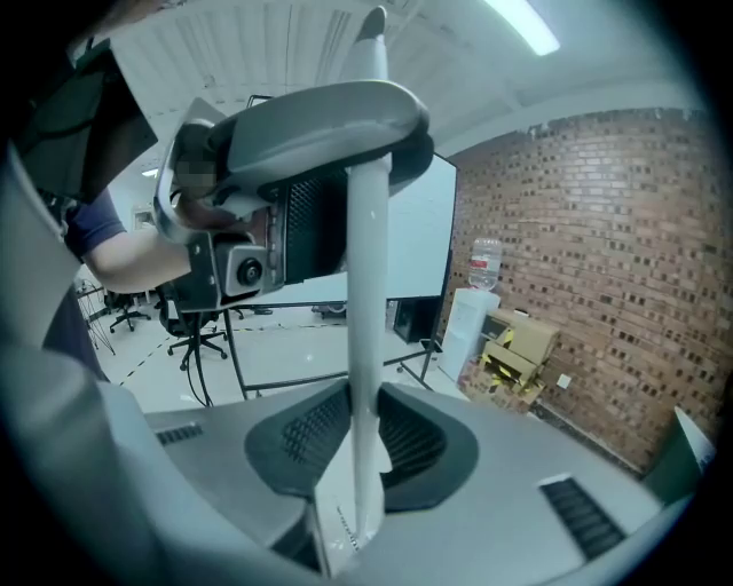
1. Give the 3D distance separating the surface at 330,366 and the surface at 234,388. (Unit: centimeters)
Approximately 86.4 cm.
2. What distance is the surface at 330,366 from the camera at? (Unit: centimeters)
Approximately 155.5 cm.
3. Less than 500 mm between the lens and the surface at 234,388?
No.
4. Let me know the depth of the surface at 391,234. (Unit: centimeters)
Approximately 81.5 cm.
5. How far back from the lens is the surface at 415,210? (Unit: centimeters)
Approximately 84.1 cm.
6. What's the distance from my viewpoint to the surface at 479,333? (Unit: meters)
Approximately 1.255 m.
